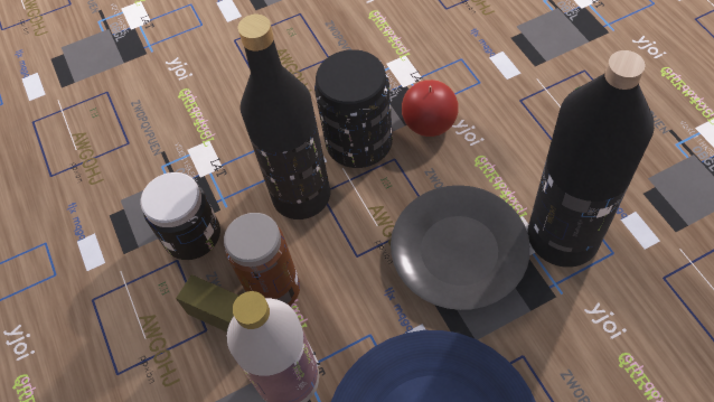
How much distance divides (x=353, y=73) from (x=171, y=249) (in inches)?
11.74

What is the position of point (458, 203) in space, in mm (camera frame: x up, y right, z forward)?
(-3, 126, 885)

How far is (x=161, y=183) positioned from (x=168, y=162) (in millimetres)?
139

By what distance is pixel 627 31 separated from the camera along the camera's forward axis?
101.9 centimetres

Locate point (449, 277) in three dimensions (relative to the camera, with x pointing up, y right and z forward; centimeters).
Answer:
(-9.0, 10.9, 84.3)

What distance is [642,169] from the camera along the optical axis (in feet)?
2.956

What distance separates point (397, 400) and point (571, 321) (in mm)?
217

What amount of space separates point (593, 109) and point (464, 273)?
0.936ft

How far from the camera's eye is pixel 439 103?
0.898m

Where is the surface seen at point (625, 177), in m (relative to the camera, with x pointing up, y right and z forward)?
(0.023, 0.258, 0.679)

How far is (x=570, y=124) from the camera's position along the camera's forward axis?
0.653 meters

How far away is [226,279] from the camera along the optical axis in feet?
2.851

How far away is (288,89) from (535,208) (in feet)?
1.018

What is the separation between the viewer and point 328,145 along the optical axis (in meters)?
0.918

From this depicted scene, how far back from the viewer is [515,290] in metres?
0.832

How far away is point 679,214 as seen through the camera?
34.06 inches

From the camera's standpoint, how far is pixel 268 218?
0.746 meters
